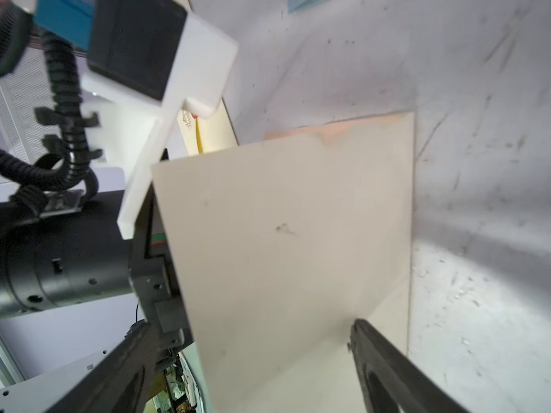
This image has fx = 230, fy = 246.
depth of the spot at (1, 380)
The spot at (1, 380) sits about 49.6 cm away.

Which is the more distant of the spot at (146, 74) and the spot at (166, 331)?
The farther one is the spot at (166, 331).

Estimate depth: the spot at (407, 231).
Approximately 11.9 cm.

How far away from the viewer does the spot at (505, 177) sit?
That's 9.3 cm.

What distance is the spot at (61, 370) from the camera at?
29.0 cm or so.

